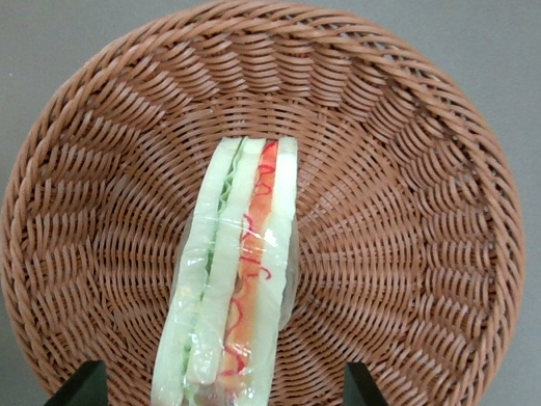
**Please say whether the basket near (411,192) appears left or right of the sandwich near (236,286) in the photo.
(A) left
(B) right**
B

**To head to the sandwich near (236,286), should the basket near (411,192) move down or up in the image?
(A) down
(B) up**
A

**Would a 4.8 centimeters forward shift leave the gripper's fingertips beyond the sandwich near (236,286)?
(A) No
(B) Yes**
B

